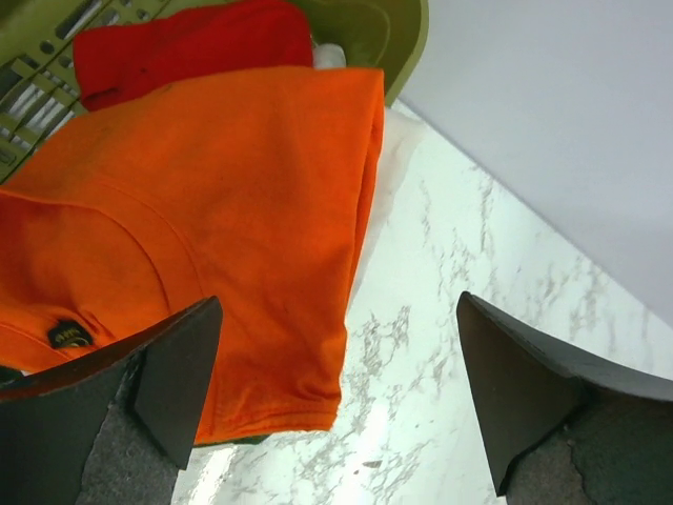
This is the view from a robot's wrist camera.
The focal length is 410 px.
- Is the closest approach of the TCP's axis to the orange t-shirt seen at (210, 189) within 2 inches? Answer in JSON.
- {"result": false}
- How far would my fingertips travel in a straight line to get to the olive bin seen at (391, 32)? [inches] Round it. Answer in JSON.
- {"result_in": 11}
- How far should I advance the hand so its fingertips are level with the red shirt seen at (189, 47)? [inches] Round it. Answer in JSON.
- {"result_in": 10}
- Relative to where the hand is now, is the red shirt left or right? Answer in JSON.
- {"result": "left"}
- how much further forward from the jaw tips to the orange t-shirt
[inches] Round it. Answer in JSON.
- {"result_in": 3}
